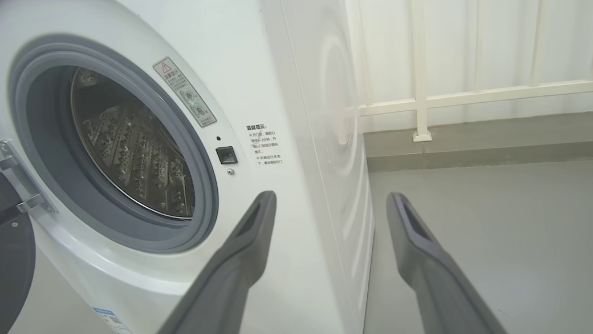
- Does pixel (186, 85) sit beyond the 50 cm mark from the camera?
= no
- Looking at this photo, what's the depth of the white railing at pixel (500, 94), in cm? Roughly is fine.
= 99
- Which of pixel (329, 159) and pixel (139, 124) is at the greater distance from the camera?
= pixel (139, 124)
- camera distance: pixel (274, 310) less than pixel (130, 333)?
= yes
- Give the depth of pixel (309, 226) relative to the camera. In cm, please. Roughly is fine.
= 34
- Tell me how far into the scene pixel (445, 173) sits, measured from the camera. In cm, please. Roughly is fine.
= 101
- distance from the white railing at pixel (500, 94) to pixel (130, 333), in cm? Roughly is fine.
= 136
- Could you work out the distance between pixel (274, 310) and pixel (186, 85), in cm? Roughly is fine.
= 35
